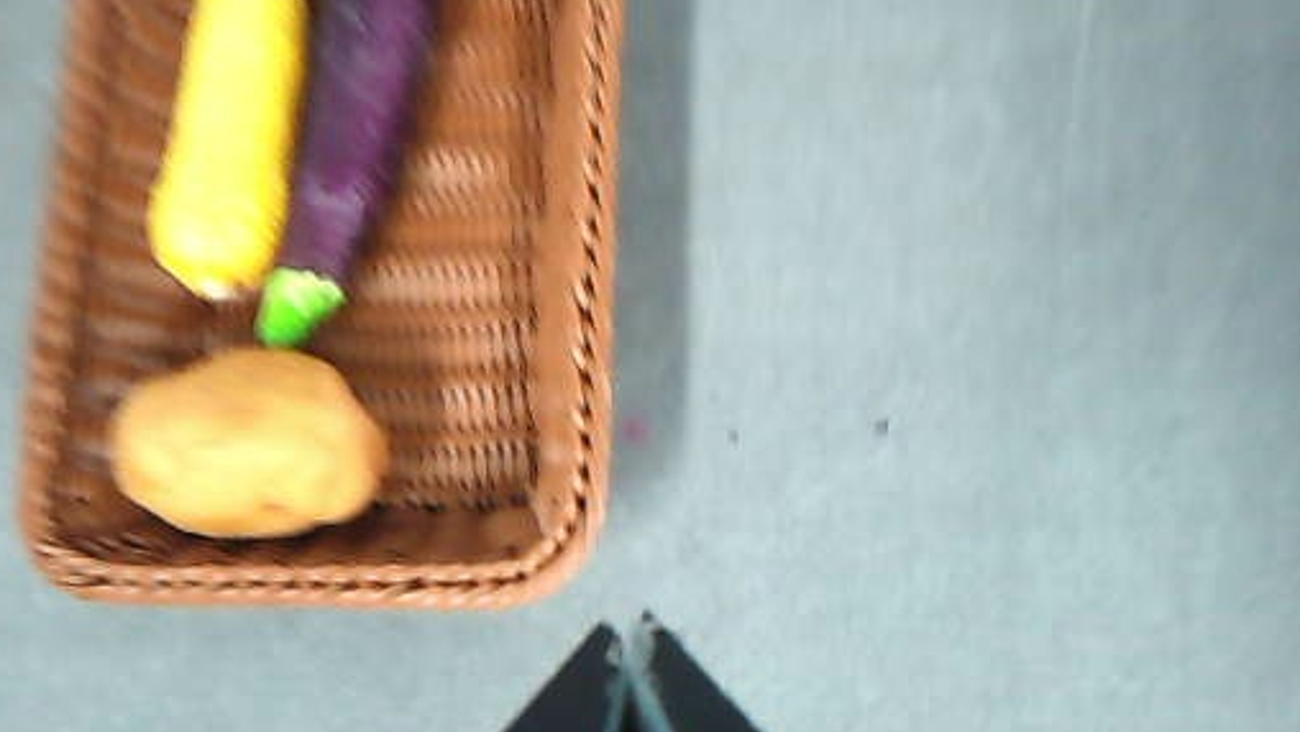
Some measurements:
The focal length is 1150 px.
**Question:** In the photo, does the basket at (546, 200) lie right or left of the tan potato?
**Answer:** right

**Question:** Imagine someone sliding the yellow lumpy vegetable over to the basket at (546, 200). Right or left, in the image?
**Answer:** right

**Question:** Is the tan potato under 200 mm across? (Y/N)
**Answer:** Y

**Question:** Must the purple eggplant go left or right to be in the horizontal centre of the picture?
**Answer:** right

